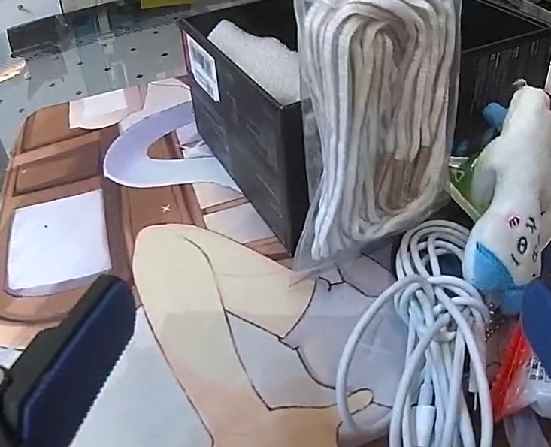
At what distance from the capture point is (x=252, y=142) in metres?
0.193

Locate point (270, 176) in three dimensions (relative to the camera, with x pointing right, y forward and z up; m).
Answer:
(-0.002, 0.189, 0.019)

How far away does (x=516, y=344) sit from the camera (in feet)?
0.472

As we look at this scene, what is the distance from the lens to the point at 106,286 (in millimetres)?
108

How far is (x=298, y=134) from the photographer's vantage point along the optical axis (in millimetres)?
161

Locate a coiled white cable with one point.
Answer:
[427, 366]

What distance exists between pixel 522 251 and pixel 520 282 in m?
0.012

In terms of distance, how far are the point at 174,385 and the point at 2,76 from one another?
377mm

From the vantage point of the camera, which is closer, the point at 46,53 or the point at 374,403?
the point at 374,403

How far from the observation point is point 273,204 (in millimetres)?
198

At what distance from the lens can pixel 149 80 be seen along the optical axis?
0.342 meters

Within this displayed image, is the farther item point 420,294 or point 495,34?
point 495,34

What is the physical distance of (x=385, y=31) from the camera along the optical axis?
128 mm

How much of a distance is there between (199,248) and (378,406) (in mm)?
106

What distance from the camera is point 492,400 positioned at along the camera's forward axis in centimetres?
13.7

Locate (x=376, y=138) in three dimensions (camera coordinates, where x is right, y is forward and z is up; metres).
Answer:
(0.033, 0.147, 0.028)

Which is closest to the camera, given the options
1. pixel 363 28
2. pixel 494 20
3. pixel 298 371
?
pixel 363 28

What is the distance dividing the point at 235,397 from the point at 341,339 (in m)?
0.046
